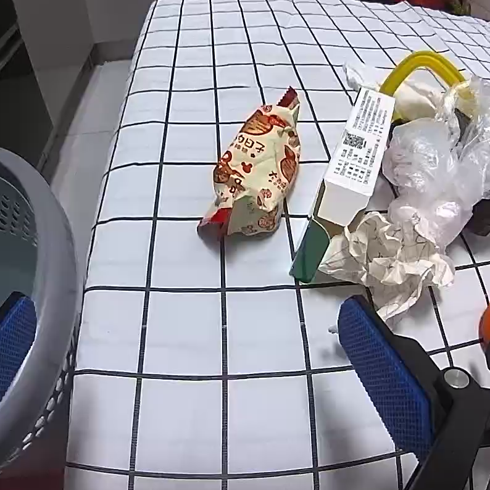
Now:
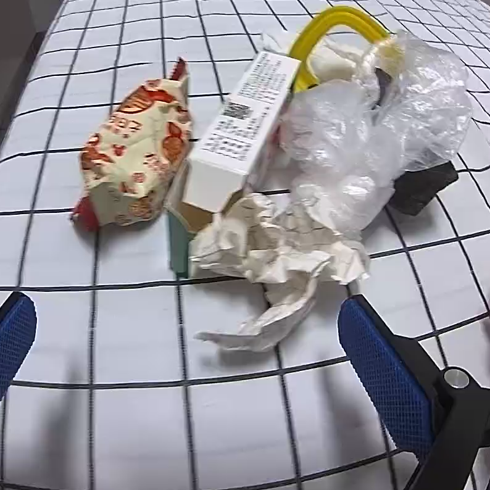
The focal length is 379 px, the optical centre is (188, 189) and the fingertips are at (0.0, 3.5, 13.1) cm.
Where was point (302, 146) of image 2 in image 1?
[403, 174]
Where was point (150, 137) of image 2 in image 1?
[272, 157]
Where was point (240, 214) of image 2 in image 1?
[364, 228]
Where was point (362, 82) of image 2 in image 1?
[444, 120]
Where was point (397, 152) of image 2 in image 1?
[479, 182]
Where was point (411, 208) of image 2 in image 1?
[482, 230]
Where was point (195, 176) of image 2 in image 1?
[328, 195]
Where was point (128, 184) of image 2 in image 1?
[261, 198]
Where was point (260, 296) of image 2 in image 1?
[365, 300]
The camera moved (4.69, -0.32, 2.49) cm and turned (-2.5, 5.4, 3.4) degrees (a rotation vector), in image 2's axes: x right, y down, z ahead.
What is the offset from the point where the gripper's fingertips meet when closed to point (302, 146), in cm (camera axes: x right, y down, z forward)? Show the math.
Same point in image 1: (403, 174)
Lens distortion: too large to triangulate
Estimated depth: about 17.0 cm
Right of the camera: about 5.3 cm
Down from the camera: about -2.0 cm
Offset = (right, down, depth) - fingertips = (5.3, -2.0, 17.0) - (0.0, 3.5, 13.1) = (5.3, -5.5, 3.9) cm
Between the fingers? no
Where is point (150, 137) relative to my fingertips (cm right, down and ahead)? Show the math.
Same point in image 1: (272, 157)
Lens distortion: small
Corrected for the turn = (272, 157) rotated by (2.5, -5.4, -3.4) degrees = (233, 137)
Parallax in x = 233 - 150 = 83 px
Pixels from centre = 233 - 188 = 45 px
Depth = (focal length * move right - pixels from centre * move ahead) / parallax = (379 * 4.69 - 45 * 2.49) / 83 = (1777.51 - 112.05) / 83 = 1665.46 / 83 = 20.1 cm
Right of the camera = (x - centre x) * depth / focal length = (150 - 188) * 20.1 / 379 = -2.0 cm
Down from the camera = (y - centre y) * depth / focal length = (137 - 189) * 20.1 / 379 = -2.8 cm
Offset = (right, down, depth) - fingertips = (-2.0, -2.8, 20.1) - (0.0, 3.5, 13.1) = (-2.0, -6.3, 7.0) cm
Between the fingers? no
